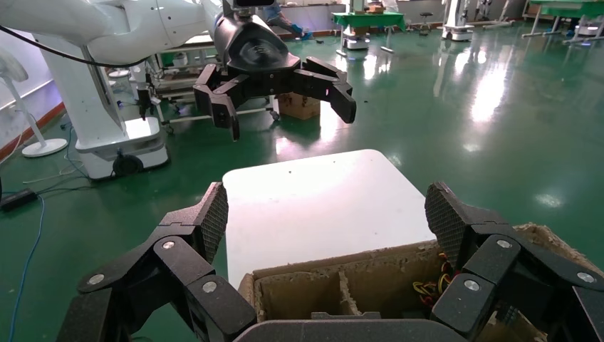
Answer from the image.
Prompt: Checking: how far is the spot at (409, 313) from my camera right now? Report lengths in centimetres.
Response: 41.7 cm

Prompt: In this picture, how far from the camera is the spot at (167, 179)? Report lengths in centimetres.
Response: 212.4 cm

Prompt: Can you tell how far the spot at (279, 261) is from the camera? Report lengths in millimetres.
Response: 667 mm

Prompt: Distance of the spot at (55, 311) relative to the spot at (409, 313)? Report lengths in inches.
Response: 61.4 in

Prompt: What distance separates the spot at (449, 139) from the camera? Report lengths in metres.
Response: 2.363 m

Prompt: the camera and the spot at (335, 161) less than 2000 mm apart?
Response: yes

